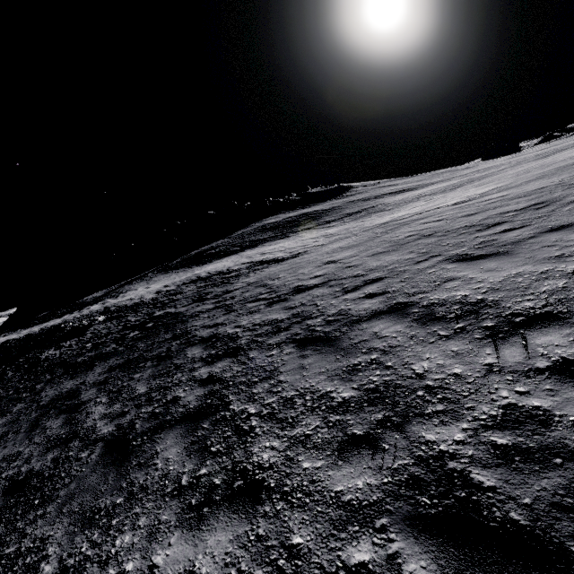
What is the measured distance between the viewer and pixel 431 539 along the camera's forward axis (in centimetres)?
207

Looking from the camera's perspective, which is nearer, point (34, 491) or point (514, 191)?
point (34, 491)

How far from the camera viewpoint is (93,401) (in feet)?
27.2

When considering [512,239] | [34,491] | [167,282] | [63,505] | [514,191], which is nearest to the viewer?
[63,505]

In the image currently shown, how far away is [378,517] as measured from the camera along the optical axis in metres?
2.35

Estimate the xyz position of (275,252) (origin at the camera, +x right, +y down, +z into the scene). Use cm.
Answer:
(-101, -310, 2577)

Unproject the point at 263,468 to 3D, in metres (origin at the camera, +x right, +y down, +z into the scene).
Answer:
(-0.28, 2.12, 3.36)

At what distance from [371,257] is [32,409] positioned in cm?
1335

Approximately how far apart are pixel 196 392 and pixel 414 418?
4.37 metres

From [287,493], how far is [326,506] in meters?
0.47

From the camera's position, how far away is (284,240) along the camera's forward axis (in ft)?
108

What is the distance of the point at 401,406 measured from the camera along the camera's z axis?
3.33 m

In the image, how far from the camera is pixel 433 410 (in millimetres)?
3090

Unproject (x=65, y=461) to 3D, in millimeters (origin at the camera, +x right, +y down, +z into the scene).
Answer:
(-4426, 3478, 5723)

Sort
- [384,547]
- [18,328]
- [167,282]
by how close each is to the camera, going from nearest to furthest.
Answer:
[384,547], [167,282], [18,328]

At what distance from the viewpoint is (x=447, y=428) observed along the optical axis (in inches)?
111

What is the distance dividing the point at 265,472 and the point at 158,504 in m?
1.48

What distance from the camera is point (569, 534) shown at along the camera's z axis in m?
1.80

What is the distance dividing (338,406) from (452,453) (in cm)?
145

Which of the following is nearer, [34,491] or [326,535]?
[326,535]

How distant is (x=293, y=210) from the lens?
224 ft

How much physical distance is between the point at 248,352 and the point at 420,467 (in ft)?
15.1

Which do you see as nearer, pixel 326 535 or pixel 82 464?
pixel 326 535
